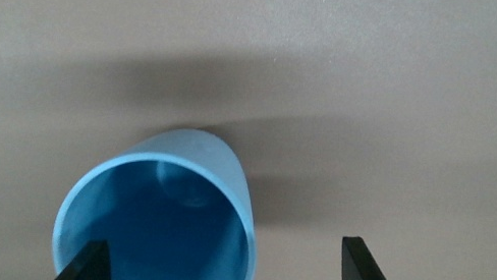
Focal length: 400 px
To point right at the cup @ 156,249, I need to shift 4.0 cm left and 2.5 cm down.
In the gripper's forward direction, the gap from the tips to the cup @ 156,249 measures 4.6 cm.
